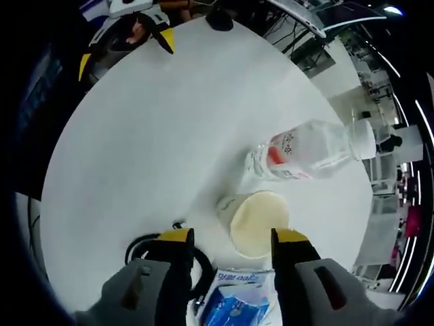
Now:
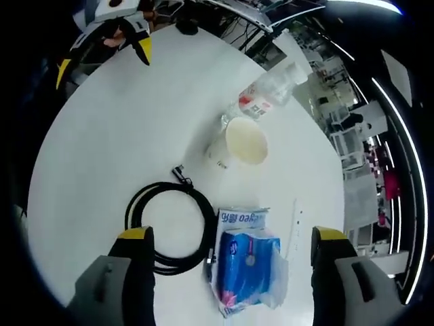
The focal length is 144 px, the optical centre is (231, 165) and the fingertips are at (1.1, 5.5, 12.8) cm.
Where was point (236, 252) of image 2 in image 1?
[222, 307]
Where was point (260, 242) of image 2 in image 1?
[248, 306]
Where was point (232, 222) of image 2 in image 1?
[229, 279]
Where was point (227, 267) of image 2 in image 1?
[210, 315]
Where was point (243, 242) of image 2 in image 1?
[232, 301]
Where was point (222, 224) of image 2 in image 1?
[217, 281]
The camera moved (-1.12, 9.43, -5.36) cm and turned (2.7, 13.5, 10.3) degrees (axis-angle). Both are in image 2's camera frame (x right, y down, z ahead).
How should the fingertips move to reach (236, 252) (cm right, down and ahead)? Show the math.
Match in image 1: (222, 307)
Lens distortion: too large to triangulate
Depth ≈ 17.1 cm
Right of the camera ≈ 0.6 cm
Down from the camera ≈ 12.0 cm
Offset = (right, down, depth) - fingertips = (0.6, 12.0, 17.1) - (1.1, 5.5, 12.8) = (-0.5, 6.5, 4.3) cm
Is that point where the fingertips would close? no
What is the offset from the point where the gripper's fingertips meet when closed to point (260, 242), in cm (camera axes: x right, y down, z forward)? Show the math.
Match in image 1: (248, 306)
Lens distortion: too large to triangulate
Depth ≈ 18.4 cm
Right of the camera ≈ 4.2 cm
Down from the camera ≈ 11.1 cm
Offset = (right, down, depth) - fingertips = (4.2, 11.1, 18.4) - (1.1, 5.5, 12.8) = (3.1, 5.6, 5.6) cm
Is that point where the fingertips would close? no
